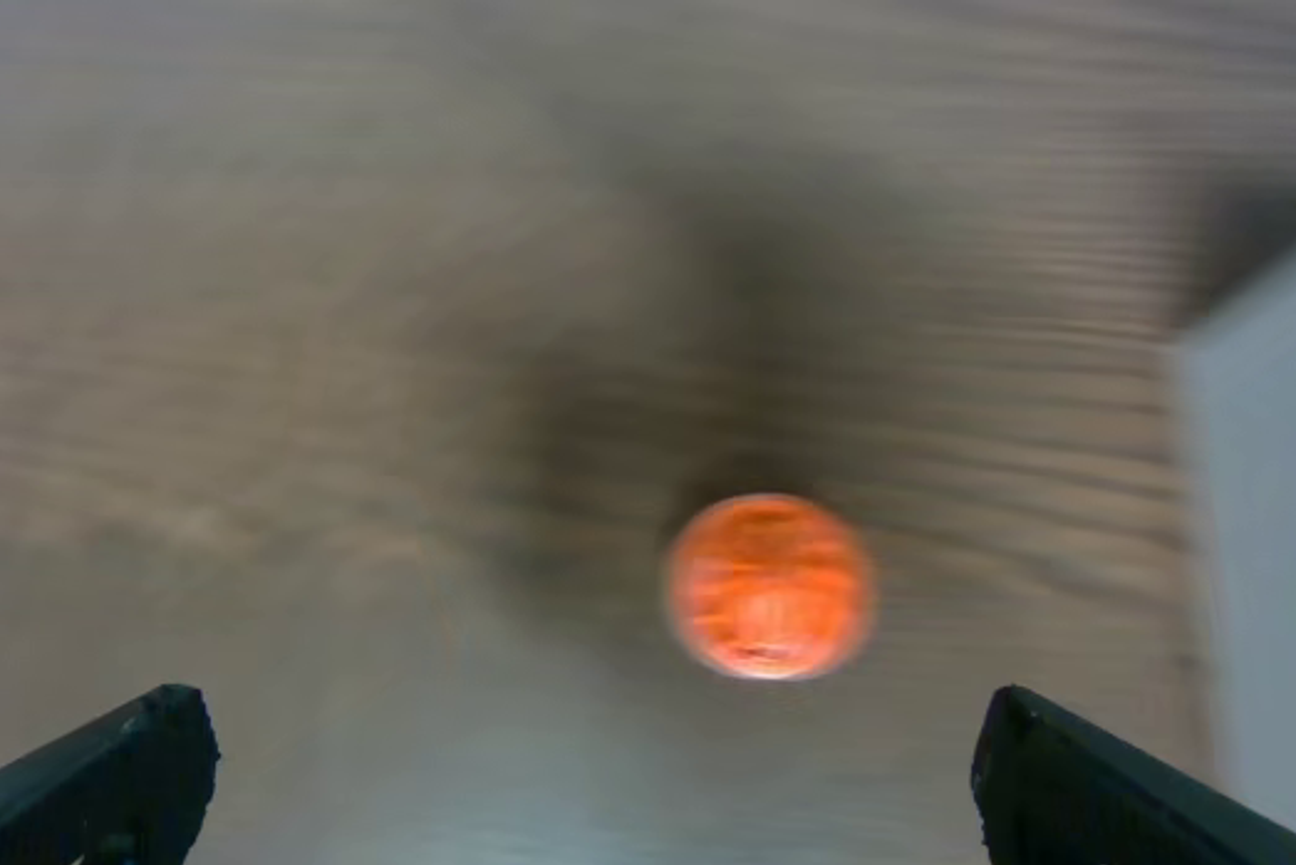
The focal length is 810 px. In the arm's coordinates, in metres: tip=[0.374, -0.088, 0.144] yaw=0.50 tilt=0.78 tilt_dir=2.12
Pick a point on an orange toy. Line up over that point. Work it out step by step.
Orange toy: pixel (769, 578)
Going straight down, the gripper lands at: (600, 726)
Gap right in the picture ~ 0.048 m
Gap up in the picture ~ 0.040 m
Picture right, in the arm's axes = (cos(yaw), sin(yaw)) = (cos(0.50), sin(0.50)) = (0.878, 0.479)
Picture up, in the arm's axes = (-sin(yaw), cos(yaw)) = (-0.479, 0.878)
Move = gap right * picture right + gap up * picture up = 0.048 * (0.878, 0.479) + 0.040 * (-0.479, 0.878) = (0.023, 0.058) m
New position = tip + move = (0.374, -0.088) + (0.023, 0.058) = (0.397, -0.030) m
Distance to move = sqrt(0.023**2 + 0.058**2) = 0.062 m
Already lined up (within 0.02 m)? 0.062 >= 0.02, so no
